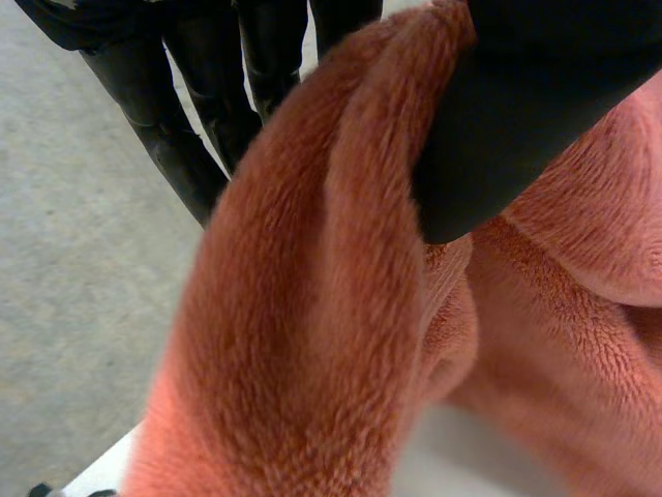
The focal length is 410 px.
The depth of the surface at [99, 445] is 23 inches.
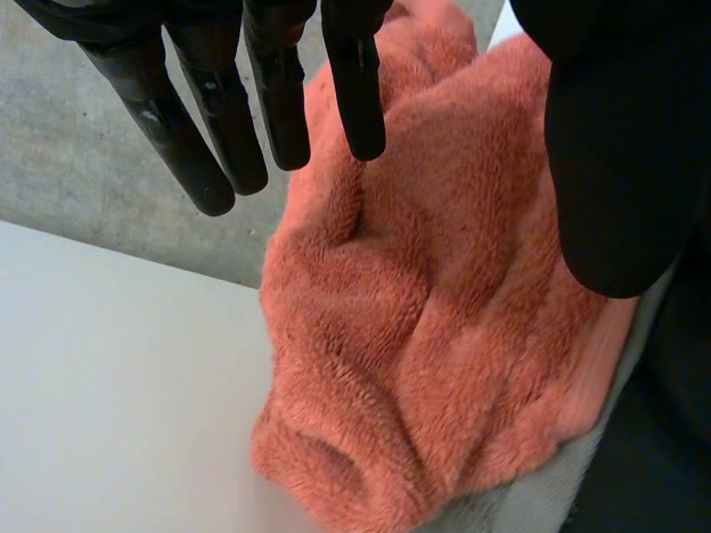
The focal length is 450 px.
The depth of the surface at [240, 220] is 18 inches.
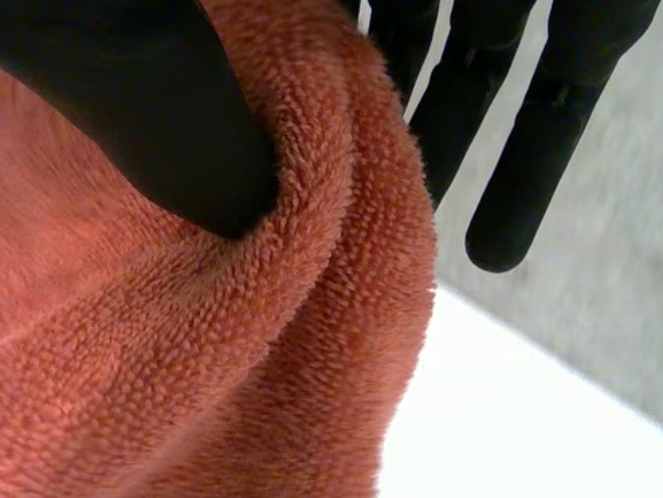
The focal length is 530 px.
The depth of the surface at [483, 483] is 16 inches.
